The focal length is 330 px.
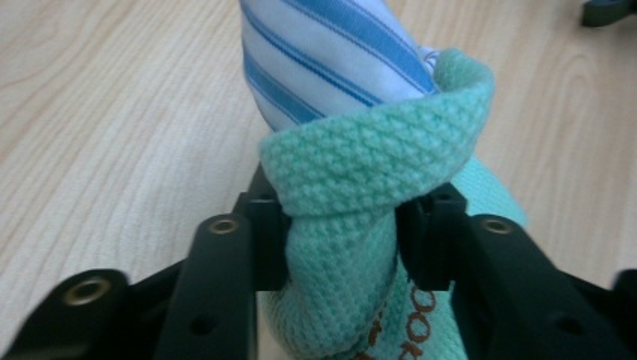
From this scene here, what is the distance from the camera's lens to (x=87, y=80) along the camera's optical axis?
139mm

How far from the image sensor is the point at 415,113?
0.214 ft

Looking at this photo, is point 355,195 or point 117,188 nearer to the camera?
point 355,195

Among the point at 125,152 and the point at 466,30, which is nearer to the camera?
the point at 125,152

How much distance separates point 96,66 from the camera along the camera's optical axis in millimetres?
141

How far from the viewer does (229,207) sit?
5.10 inches

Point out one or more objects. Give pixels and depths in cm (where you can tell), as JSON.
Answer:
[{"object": "green cloth", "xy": [353, 225], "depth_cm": 7.2}, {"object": "striped cloth", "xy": [331, 57]}]

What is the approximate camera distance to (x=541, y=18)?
17.7 centimetres

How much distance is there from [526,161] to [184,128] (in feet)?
0.509

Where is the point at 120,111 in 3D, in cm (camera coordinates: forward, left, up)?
(13.7, 8.3, 2.9)

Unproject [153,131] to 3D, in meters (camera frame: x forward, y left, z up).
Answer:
(0.136, 0.069, 0.021)

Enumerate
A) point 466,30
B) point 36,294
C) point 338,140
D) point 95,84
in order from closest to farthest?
1. point 338,140
2. point 36,294
3. point 95,84
4. point 466,30

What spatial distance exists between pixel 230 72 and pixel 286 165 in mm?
94

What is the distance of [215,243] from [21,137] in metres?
0.119

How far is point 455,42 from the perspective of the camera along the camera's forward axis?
16.6 cm

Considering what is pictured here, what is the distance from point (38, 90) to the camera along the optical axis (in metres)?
0.136

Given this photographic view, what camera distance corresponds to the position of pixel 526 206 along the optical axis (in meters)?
0.145

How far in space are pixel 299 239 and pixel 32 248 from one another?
111mm
